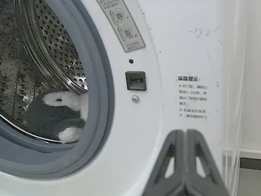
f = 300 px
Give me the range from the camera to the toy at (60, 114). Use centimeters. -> Maybe 59.0 centimeters.
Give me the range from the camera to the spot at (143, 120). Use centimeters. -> Maybe 35.7 centimeters.
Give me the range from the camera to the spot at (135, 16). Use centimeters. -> Maybe 31.0 centimeters.
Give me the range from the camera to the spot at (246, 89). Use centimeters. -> Maybe 79.5 centimeters.
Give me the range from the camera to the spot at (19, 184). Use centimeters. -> Maybe 50.7 centimeters.
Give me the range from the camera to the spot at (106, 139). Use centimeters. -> Maybe 40.0 centimeters.
